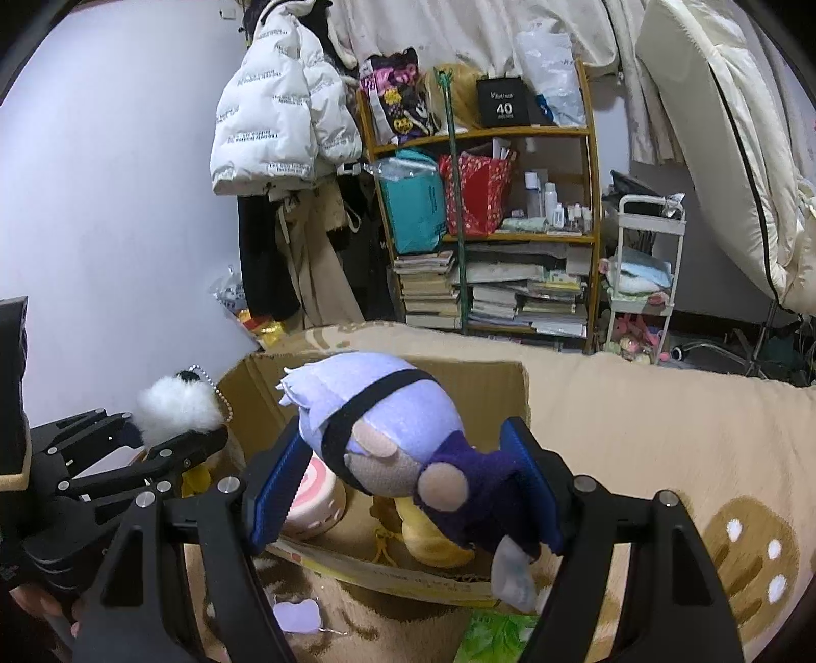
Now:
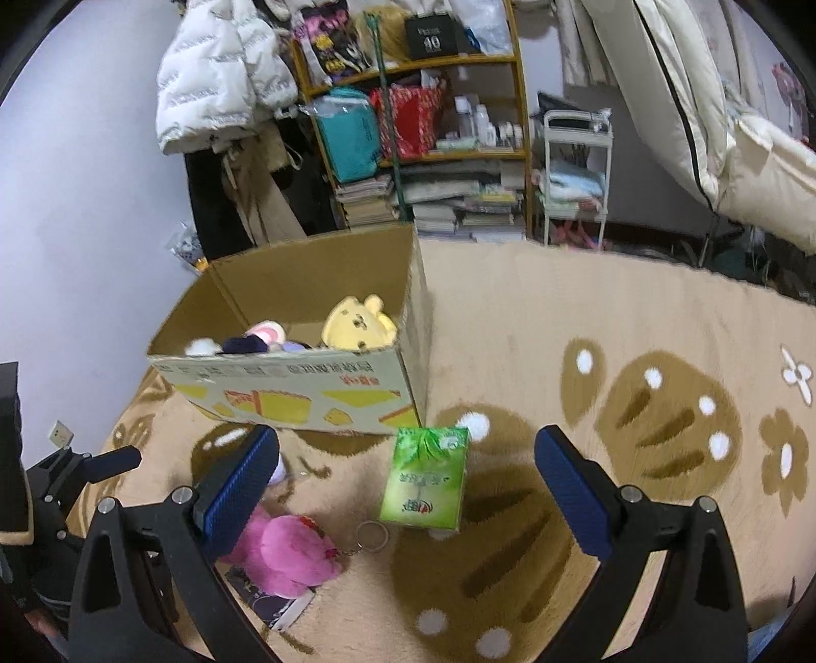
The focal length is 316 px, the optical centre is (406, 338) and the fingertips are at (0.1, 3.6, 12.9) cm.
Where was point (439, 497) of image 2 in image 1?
out of view
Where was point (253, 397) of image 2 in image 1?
[293, 553]
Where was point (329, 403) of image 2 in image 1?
[394, 586]
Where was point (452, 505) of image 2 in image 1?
out of view
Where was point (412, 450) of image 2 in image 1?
[487, 640]
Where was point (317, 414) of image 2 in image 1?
[374, 585]
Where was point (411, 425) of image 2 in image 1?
[488, 610]
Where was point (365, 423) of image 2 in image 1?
[432, 599]
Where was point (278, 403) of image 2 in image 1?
[326, 568]
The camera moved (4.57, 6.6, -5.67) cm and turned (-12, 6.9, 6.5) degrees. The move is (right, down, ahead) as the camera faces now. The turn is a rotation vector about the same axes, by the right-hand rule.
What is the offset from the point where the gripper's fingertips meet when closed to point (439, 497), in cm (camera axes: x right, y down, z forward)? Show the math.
In image 1: out of view, so can't triangulate
Depth ≈ 18.6 cm
Right of the camera ≈ 2.1 cm
Down from the camera ≈ 10.3 cm
Offset = (right, down, depth) - fingertips = (2.1, 10.3, 18.6) - (0.1, 3.6, 12.9) = (2.0, 6.7, 5.7) cm
Between the fingers? no
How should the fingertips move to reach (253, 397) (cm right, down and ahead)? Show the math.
In image 1: (293, 553)
Lens distortion: too large to triangulate
Depth ≈ 23.4 cm
Right of the camera ≈ -12.6 cm
Down from the camera ≈ 4.8 cm
Offset = (right, down, depth) - fingertips = (-12.6, 4.8, 23.4) - (0.1, 3.6, 12.9) = (-12.7, 1.2, 10.5) cm
Between the fingers? no
